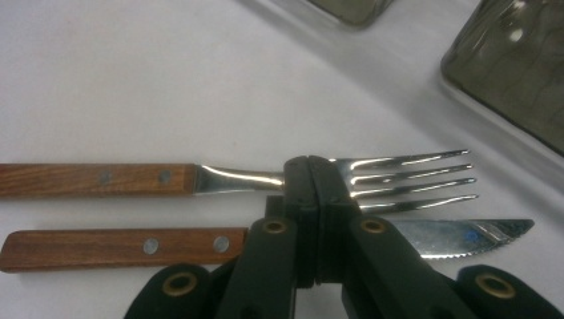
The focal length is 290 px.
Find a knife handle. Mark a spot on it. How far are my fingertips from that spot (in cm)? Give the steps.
Where the fingertips would meet: pixel (304, 176), depth ~ 11.2 cm
Knife handle: pixel (37, 250), depth ~ 11.2 cm
Ahead = object depth - fingertip depth = 11.2 - 11.2 = 0.0 cm
Right of the fingertips ~ -10.3 cm
Down from the fingertips ~ 2.9 cm
Straight-line distance = sqrt(ahead**2 + right**2 + down**2) = sqrt(0.0**2 + (-10.3)**2 + 2.9**2) = 10.7 cm
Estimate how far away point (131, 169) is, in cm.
11.8
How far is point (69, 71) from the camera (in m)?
0.156
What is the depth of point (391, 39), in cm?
14.4
